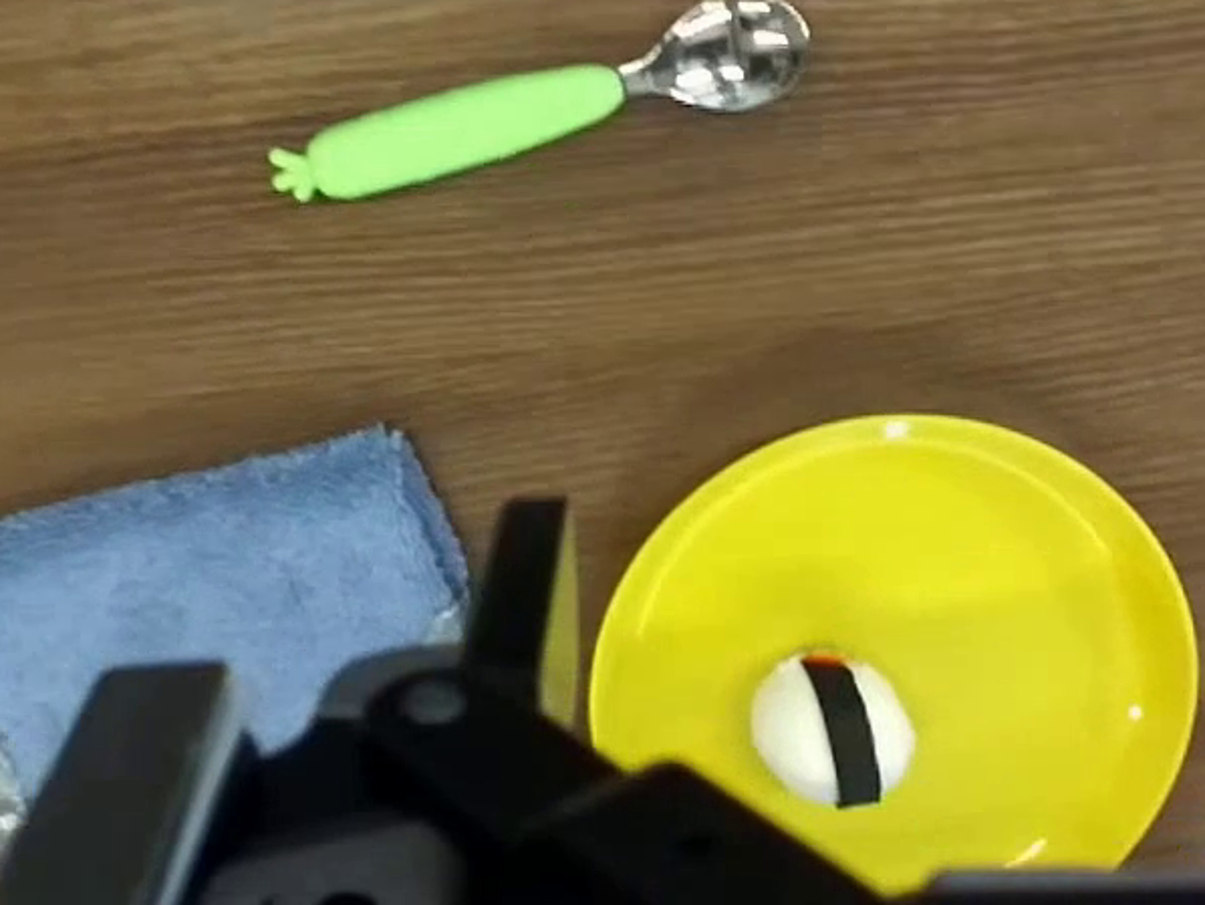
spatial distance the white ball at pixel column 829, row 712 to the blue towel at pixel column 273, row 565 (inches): 7
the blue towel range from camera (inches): 17
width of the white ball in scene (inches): 2
